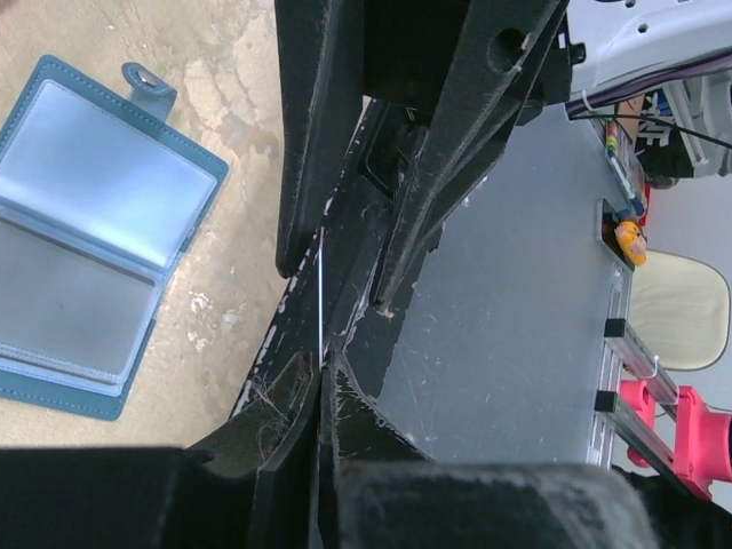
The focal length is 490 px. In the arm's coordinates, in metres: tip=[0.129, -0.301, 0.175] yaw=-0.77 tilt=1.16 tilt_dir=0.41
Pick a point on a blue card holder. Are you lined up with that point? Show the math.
Blue card holder: pixel (24, 323)
Where the gripper would land if lowered vertically: (136, 365)
Error right in the picture: about -0.056 m
Error up in the picture: about 0.019 m
Picture right, in the arm's axes = (cos(yaw), sin(yaw)) = (cos(-0.77), sin(-0.77)) = (0.718, -0.696)
Picture up, in the arm's axes = (-sin(yaw), cos(yaw)) = (0.696, 0.718)
Move = error right * picture right + error up * picture up = -0.056 * (0.718, -0.696) + 0.019 * (0.696, 0.718) = (-0.027, 0.053) m
Target = tip + move = (0.129, -0.301) + (-0.027, 0.053) = (0.102, -0.248) m
Length of the move = sqrt((-0.027)^2 + 0.053^2) = 0.059 m
Lined up (within 0.02 m)? 0.059 >= 0.02, so no
